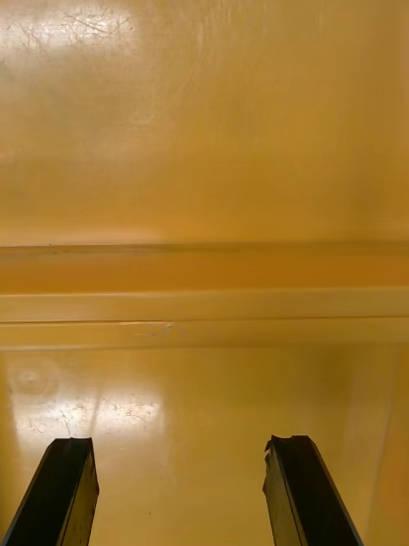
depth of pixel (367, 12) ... 20.3 centimeters
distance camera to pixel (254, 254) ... 22.7 centimeters
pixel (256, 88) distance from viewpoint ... 21.2 centimeters
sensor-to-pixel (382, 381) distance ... 27.6 centimeters
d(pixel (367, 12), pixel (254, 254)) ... 13.9 centimeters
